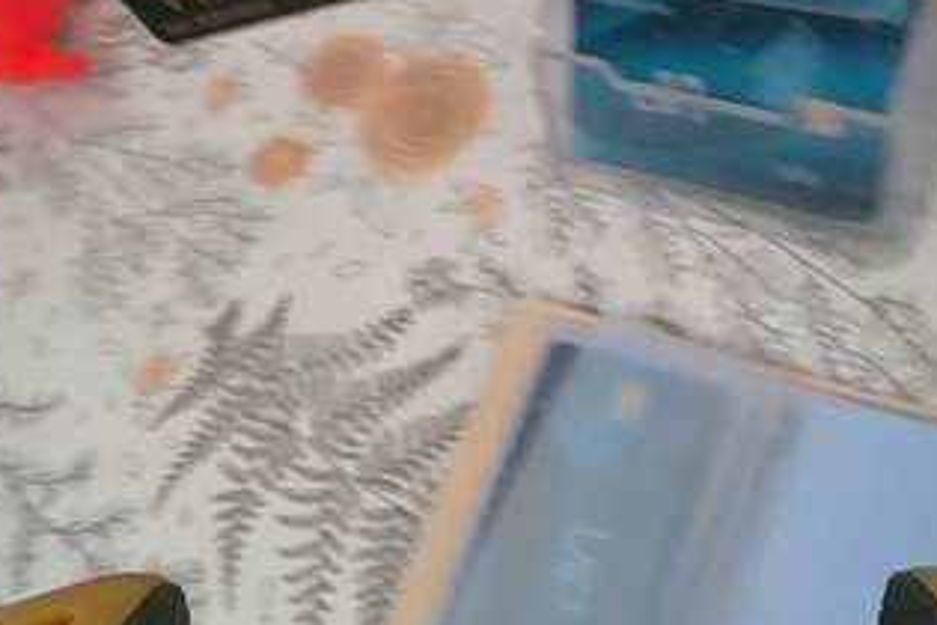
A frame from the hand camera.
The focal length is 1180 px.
Suppose the image is rotated 180 degrees. Which of the bluish pocketed card at (602, 519) or the blue card at (736, 72) would end up nearer the top edge? -> The bluish pocketed card.
Ranked by vertical place in the image, with rank 1 nearest the top edge, which of the bluish pocketed card at (602, 519) or the blue card at (736, 72) has the lower-numbered rank? -> The blue card.
Would a gripper nudging the blue card at (736, 72) straight to the image's vertical midline push it left or right? -> Left.
